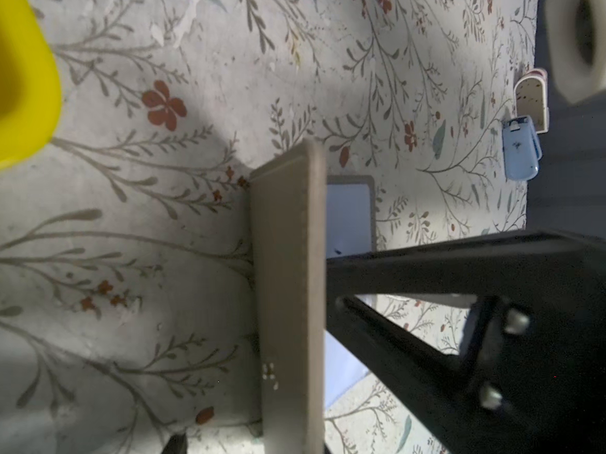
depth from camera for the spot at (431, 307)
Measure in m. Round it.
Looks like 0.29 metres.

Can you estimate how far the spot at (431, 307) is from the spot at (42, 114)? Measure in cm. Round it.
Around 28 centimetres.

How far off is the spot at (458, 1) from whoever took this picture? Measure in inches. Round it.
12 inches from the camera.

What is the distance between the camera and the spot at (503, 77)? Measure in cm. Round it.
Approximately 42 centimetres.

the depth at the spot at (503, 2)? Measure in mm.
Around 408 millimetres.

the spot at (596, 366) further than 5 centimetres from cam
yes

